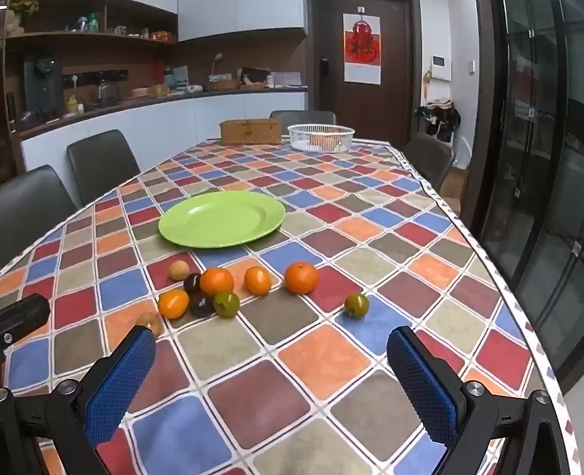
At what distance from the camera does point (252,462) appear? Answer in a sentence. Point (252,462) sits 0.157 metres from the camera.
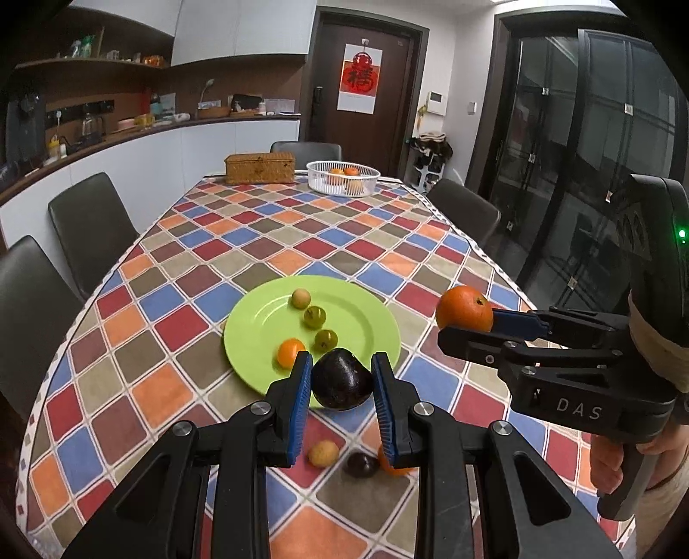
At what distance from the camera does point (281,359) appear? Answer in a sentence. Point (281,359) sits 0.276 metres from the camera.
